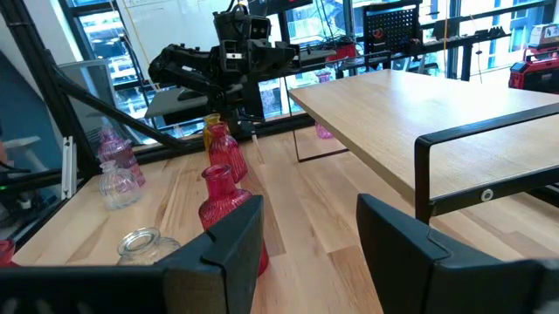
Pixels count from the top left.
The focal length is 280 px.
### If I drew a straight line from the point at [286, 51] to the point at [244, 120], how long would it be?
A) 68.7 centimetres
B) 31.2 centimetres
B

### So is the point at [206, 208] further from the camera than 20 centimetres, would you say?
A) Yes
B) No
A

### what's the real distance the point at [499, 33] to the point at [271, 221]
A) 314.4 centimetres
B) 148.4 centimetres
A

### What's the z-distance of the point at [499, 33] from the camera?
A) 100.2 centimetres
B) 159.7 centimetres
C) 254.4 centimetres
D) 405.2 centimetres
C

